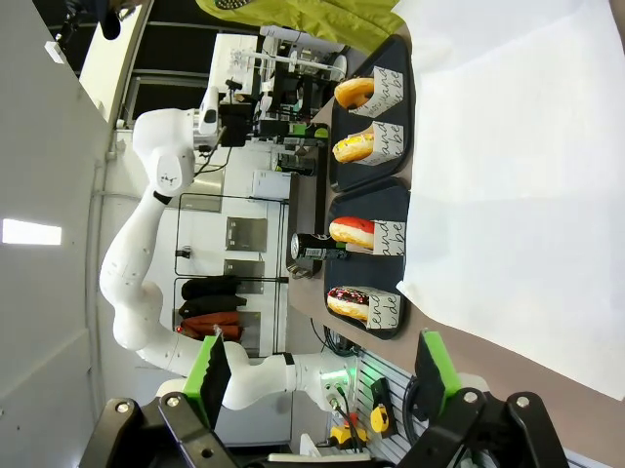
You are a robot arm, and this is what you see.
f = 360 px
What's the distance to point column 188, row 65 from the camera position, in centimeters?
303.8 cm

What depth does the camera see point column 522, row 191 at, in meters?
0.288 m

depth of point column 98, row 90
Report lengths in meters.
2.606 m

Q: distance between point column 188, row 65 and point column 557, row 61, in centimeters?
350.3 cm

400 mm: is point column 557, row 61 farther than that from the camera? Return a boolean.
false

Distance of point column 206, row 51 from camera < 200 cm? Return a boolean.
false

